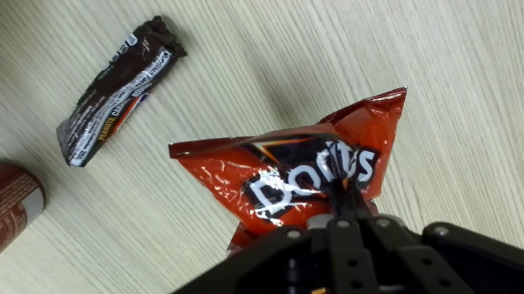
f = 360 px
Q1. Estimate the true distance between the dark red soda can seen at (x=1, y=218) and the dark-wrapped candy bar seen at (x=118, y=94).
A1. The distance is about 117 mm.

